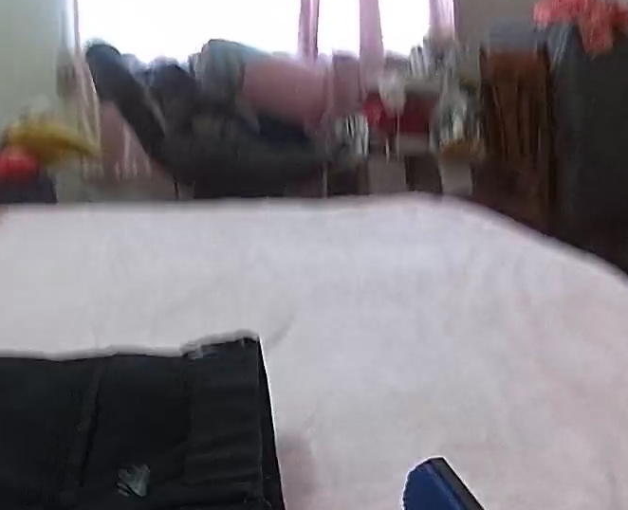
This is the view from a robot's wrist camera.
Q1. Next: the spot at 487,45 or the spot at 394,311, which is closer to the camera?
A1. spot at 394,311

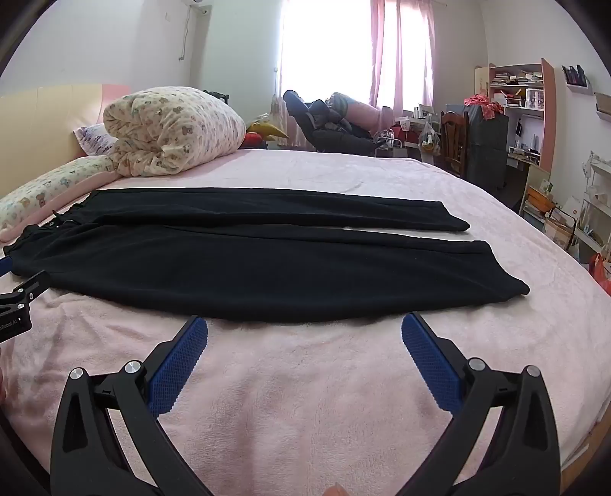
Q2. Next: the spot at 248,81 or the spot at 466,171, which is closer to the camera?
A2. spot at 466,171

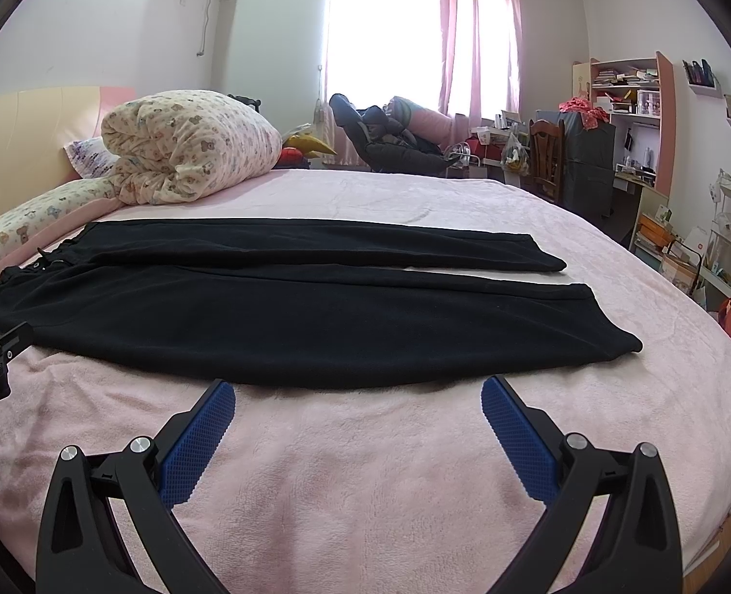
Q3. Next: the spot at 225,80 or the spot at 119,369, which is closer to the camera?
A3. spot at 119,369

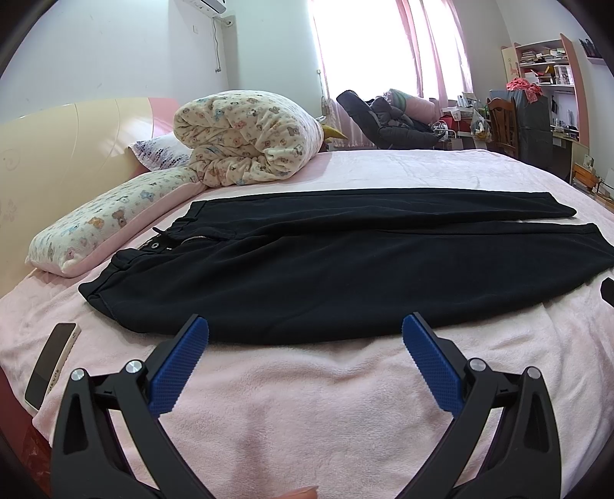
Q4. Next: the spot at 316,348 or the spot at 234,439, which is closer to the camera?
A4. spot at 234,439

